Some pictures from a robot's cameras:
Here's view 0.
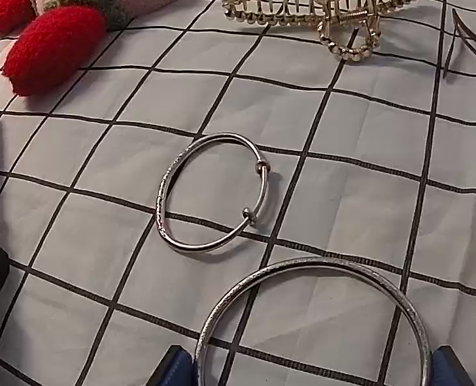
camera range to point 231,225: 146mm
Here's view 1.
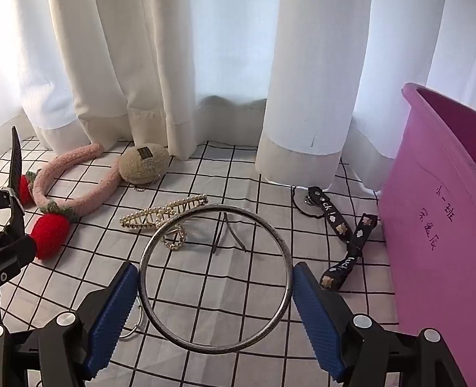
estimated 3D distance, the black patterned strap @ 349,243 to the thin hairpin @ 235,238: 144mm
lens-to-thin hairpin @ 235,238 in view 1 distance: 309mm
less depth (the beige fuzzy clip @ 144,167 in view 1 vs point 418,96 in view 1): point 418,96 in view 1
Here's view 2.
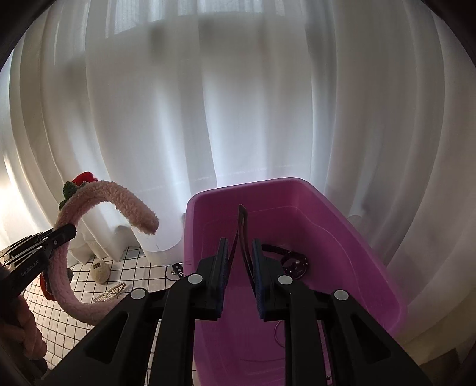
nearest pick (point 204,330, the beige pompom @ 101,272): point 204,330
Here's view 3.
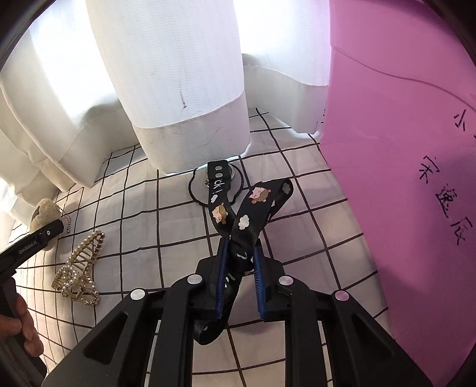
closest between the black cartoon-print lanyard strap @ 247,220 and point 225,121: the black cartoon-print lanyard strap @ 247,220
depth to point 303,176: 186mm
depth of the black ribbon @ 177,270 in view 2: 415mm
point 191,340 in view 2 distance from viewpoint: 49mm
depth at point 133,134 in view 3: 257mm
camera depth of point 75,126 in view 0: 194mm
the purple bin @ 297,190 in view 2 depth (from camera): 382mm
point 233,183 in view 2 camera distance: 409mm
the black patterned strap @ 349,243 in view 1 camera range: 303mm
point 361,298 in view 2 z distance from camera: 209mm
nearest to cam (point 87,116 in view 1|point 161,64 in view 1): point 161,64 in view 1
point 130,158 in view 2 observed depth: 272mm
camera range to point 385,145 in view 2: 295mm
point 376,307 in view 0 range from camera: 119mm
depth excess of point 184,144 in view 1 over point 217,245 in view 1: 86mm
